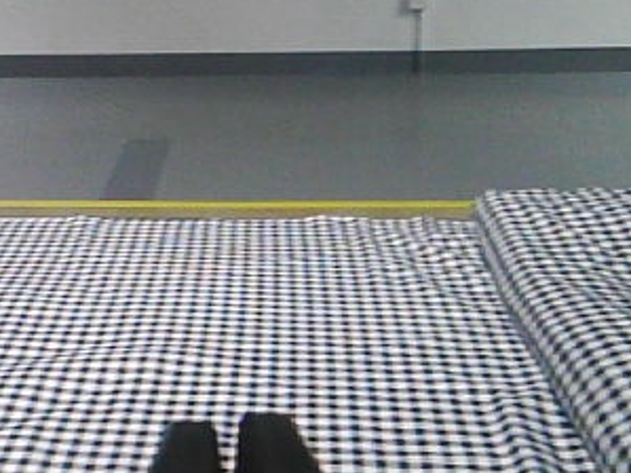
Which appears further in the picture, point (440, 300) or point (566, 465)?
point (440, 300)

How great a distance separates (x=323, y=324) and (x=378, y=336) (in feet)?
0.219

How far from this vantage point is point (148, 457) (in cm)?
93.5

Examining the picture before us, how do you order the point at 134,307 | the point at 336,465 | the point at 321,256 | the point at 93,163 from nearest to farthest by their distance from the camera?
the point at 336,465 < the point at 134,307 < the point at 321,256 < the point at 93,163

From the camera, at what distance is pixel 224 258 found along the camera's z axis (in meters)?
1.394

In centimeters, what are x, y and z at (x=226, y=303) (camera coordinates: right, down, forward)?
(-10.7, 8.1, 125.9)

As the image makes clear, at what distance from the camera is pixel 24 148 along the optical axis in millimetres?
3679

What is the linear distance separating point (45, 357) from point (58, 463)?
20.8 cm

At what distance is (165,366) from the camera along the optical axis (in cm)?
109.8

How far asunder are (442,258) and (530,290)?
207 millimetres

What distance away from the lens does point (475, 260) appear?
1.398 m

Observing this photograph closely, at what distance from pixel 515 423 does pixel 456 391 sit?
81 millimetres

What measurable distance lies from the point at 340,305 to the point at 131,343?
26.6 cm

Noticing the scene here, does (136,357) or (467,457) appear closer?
(467,457)

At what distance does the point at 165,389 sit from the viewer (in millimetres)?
1051

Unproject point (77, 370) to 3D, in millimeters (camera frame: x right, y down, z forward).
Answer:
(-250, 141, 1081)

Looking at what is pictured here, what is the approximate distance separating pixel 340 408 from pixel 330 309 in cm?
24.2

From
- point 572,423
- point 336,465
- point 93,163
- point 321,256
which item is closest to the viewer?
point 336,465

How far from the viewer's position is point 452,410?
103.8cm

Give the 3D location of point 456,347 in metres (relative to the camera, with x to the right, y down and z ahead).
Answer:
(0.155, 0.122, 1.172)

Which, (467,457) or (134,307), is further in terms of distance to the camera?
(134,307)

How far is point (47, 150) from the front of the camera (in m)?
3.643

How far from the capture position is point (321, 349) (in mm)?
1149
